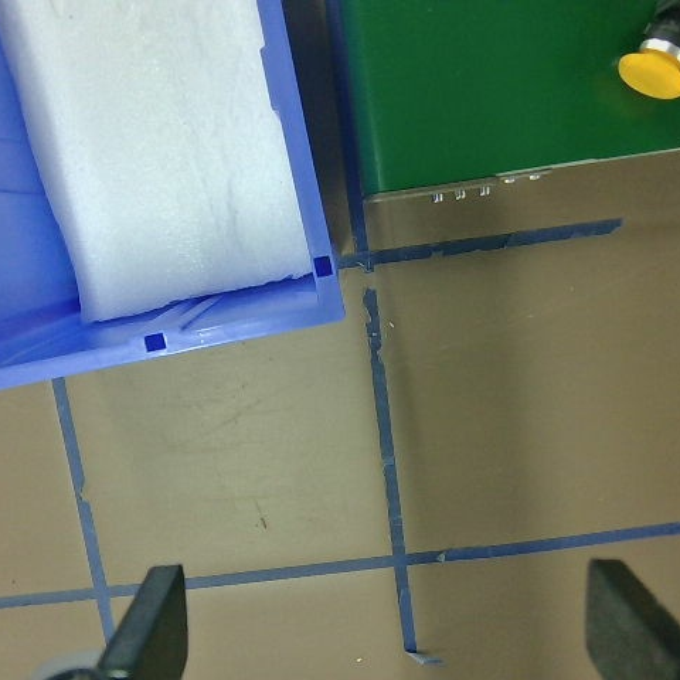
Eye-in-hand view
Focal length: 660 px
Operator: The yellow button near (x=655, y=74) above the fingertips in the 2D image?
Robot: Yes.
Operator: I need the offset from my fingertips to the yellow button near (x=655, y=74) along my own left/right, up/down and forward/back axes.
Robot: Right 16.2 centimetres; up 18.0 centimetres; forward 21.8 centimetres.
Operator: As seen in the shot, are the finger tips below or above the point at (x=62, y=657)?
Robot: Above.
